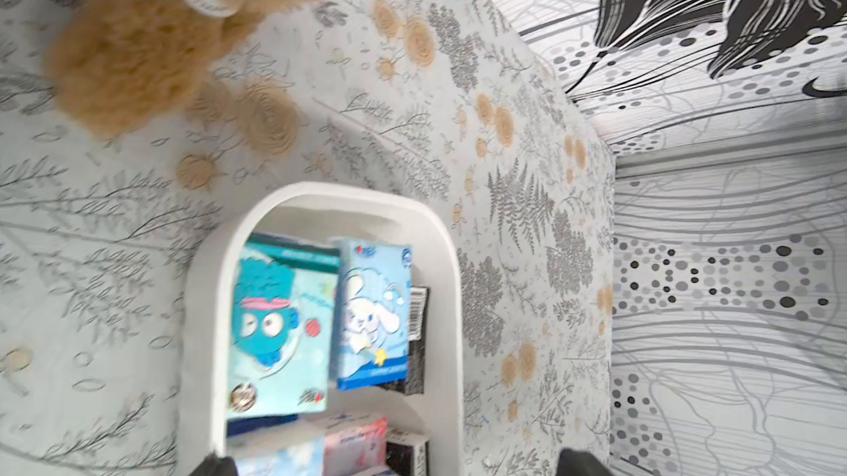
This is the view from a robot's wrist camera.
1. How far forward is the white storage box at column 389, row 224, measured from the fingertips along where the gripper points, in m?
About 0.176 m along the axis.
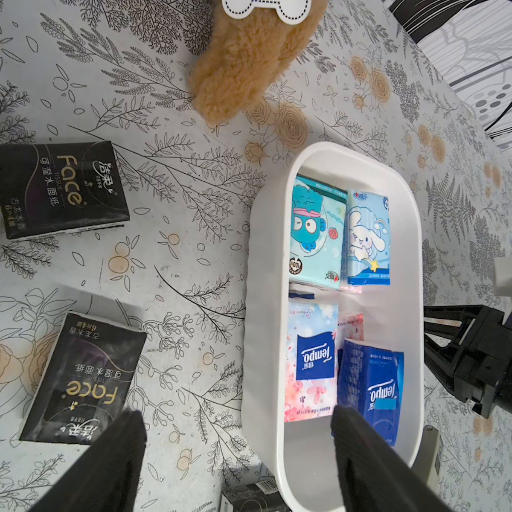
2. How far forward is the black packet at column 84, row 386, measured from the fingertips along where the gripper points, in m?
About 0.051 m along the axis.
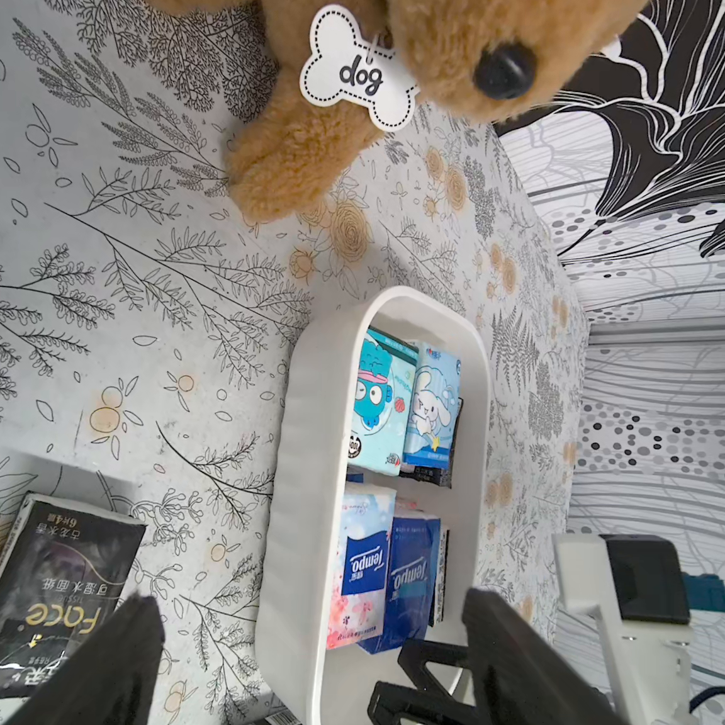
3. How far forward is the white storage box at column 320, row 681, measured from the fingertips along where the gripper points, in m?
About 0.055 m along the axis.
